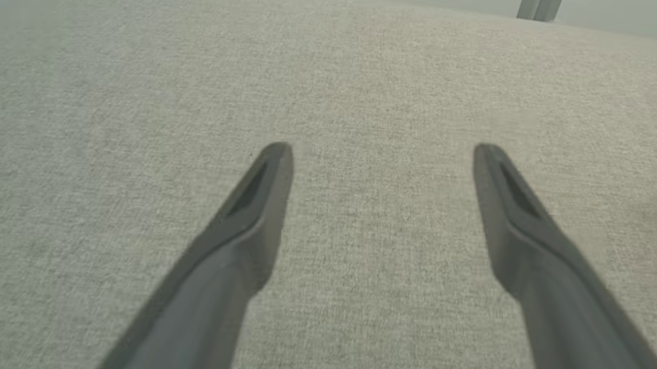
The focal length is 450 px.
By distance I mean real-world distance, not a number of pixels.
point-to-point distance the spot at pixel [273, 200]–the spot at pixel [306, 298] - 108 mm
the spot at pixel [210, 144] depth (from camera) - 249 mm
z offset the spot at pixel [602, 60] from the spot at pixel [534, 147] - 93 mm
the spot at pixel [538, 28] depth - 407 mm
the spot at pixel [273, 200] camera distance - 92 mm
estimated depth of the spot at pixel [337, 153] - 247 mm
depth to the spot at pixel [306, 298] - 191 mm
